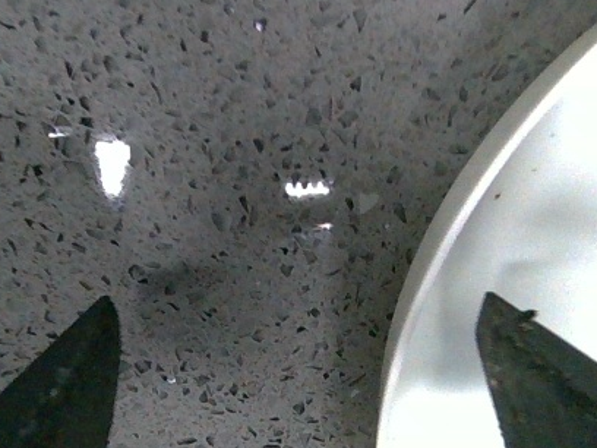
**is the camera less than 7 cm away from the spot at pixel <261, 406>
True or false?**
false

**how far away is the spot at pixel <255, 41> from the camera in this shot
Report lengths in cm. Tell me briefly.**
Close to 9 cm.

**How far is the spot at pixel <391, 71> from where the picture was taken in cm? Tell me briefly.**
10 cm from the camera.

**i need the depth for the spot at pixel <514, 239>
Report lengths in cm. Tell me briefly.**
Around 11 cm.

